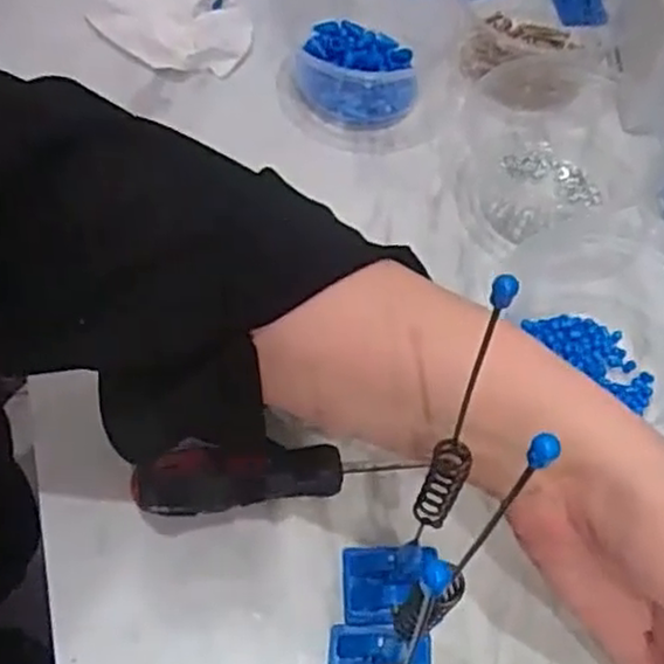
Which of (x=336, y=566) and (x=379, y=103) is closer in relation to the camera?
(x=336, y=566)

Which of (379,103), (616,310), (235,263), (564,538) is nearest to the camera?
(564,538)

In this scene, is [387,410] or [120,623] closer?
[387,410]

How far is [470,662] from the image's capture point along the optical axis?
1.156ft

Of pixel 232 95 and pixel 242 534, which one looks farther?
pixel 232 95

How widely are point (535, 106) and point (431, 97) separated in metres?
0.070

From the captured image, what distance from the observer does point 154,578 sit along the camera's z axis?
368mm

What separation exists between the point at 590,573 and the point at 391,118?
1.086 feet

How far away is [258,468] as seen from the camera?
0.364 meters

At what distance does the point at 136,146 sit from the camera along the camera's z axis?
11.78 inches

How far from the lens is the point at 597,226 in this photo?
0.479 metres

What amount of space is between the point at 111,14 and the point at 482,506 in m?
0.407

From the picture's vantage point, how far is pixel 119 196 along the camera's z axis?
29.9 centimetres

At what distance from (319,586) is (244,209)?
176 millimetres

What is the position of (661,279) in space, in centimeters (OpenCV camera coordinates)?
(18.8, -2.9, 46.5)

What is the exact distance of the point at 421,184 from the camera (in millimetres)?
503

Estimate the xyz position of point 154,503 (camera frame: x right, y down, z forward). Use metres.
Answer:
(-0.079, 0.076, 0.360)

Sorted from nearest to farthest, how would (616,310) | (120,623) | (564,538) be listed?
1. (564,538)
2. (120,623)
3. (616,310)

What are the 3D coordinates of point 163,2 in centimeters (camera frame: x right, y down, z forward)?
(-11.4, -22.1, 55.6)

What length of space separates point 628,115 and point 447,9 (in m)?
0.161

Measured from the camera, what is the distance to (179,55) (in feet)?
1.773

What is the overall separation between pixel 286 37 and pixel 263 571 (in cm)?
34.7

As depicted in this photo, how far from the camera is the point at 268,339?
0.281 metres
